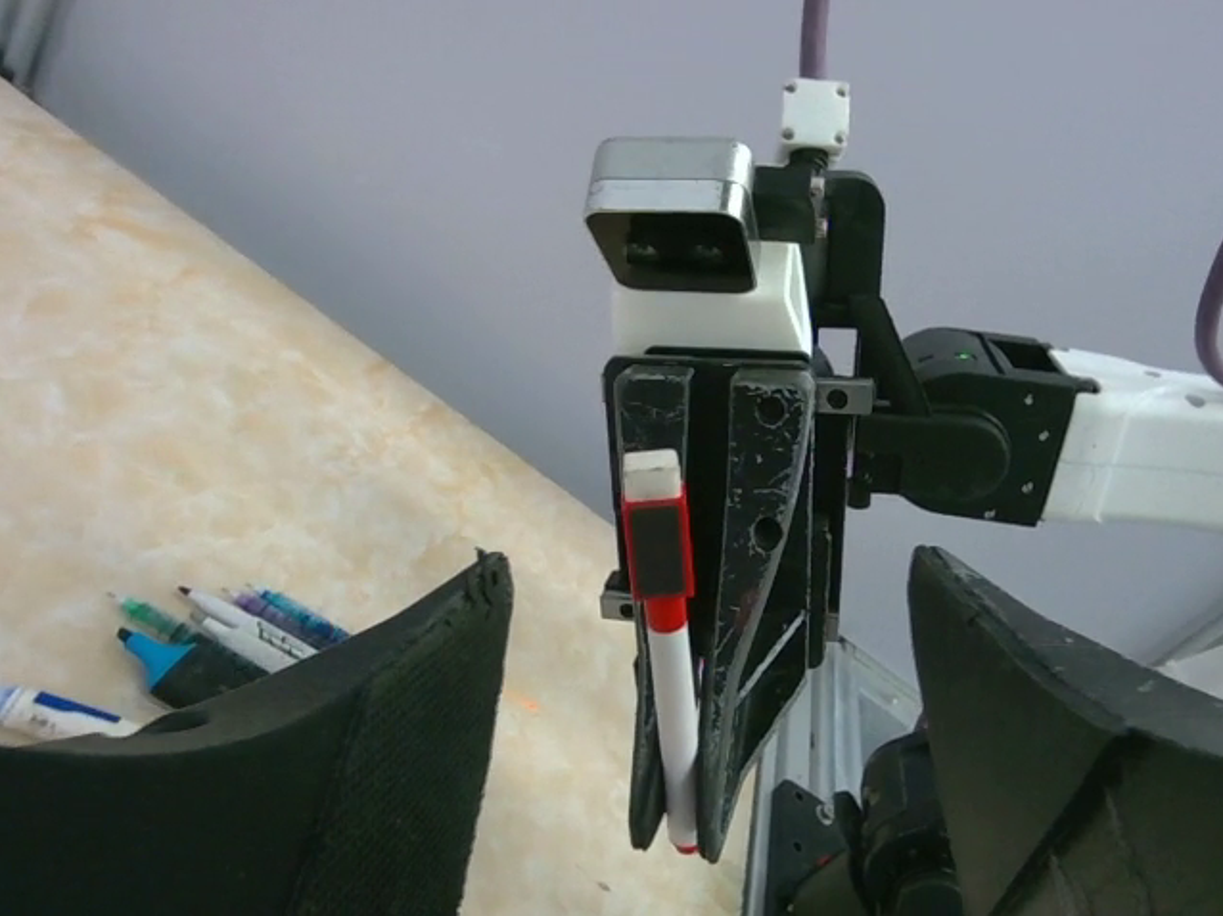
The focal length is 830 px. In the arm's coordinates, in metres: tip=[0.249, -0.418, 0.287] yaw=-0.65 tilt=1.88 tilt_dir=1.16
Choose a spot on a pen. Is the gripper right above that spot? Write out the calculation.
Pen: pixel (27, 709)
Where the gripper would land: below the picture
Gap right in the picture ≈ -0.126 m
Gap up in the picture ≈ 0.096 m
Picture right, in the arm's axes = (cos(yaw), sin(yaw)) = (cos(-0.65), sin(-0.65)) = (0.796, -0.605)
Picture up, in the arm's axes = (-sin(yaw), cos(yaw)) = (0.605, 0.796)
Move = gap right × picture right + gap up × picture up = -0.126 × (0.796, -0.605) + 0.096 × (0.605, 0.796) = (-0.042, 0.153) m
New position = tip + move = (0.249, -0.418) + (-0.042, 0.153) = (0.207, -0.265) m
Distance to move = √((-0.042)² + 0.153²) = 0.159 m
Lined up (within 0.02 m)? 0.159 ≥ 0.02, so no
